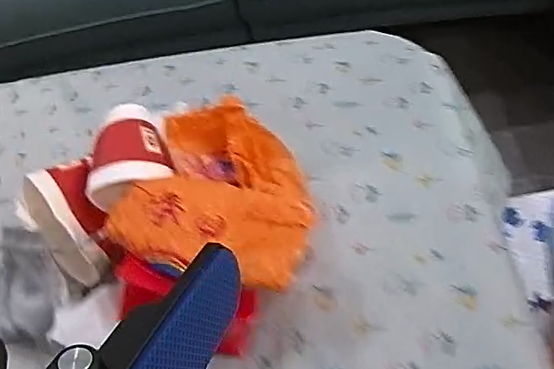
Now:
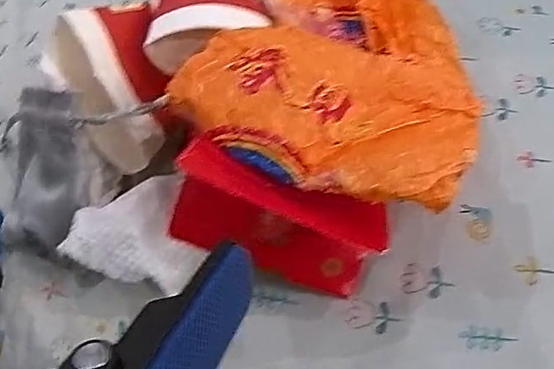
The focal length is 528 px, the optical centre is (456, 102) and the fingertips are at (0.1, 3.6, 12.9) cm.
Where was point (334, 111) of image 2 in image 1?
[213, 232]
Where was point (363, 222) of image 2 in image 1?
[241, 303]
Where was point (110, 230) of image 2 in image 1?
[79, 322]
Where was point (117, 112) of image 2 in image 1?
[73, 243]
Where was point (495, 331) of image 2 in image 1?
out of view
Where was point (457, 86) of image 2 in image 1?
[296, 206]
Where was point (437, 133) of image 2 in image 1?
[280, 241]
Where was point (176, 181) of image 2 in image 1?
[120, 287]
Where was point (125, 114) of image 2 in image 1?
[79, 244]
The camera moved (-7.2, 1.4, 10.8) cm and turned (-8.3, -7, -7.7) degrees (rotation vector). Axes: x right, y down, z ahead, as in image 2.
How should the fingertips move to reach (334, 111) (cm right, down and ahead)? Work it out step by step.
Match in image 1: (213, 232)
Lens distortion: too large to triangulate
Depth ≈ 22.2 cm
Right of the camera = (x − centre x) × depth ÷ focal length = (334 − 456) × 22.2 ÷ 528 = -5.1 cm
Down from the camera = (y − centre y) × depth ÷ focal length = (111 − 102) × 22.2 ÷ 528 = 0.4 cm
Offset = (right, down, depth) − fingertips = (-5.1, 0.4, 22.2) − (0.1, 3.6, 12.9) = (-5.2, -3.2, 9.3) cm
Would the fingertips close on that exact spot? no
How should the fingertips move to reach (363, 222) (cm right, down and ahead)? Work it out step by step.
Match in image 1: (241, 303)
Lens distortion: too large to triangulate
Depth ≈ 20.8 cm
Right of the camera ≈ -3.8 cm
Down from the camera ≈ 4.9 cm
Offset = (right, down, depth) − fingertips = (-3.8, 4.9, 20.8) − (0.1, 3.6, 12.9) = (-3.9, 1.3, 7.9) cm
Would the fingertips close on that exact spot? no
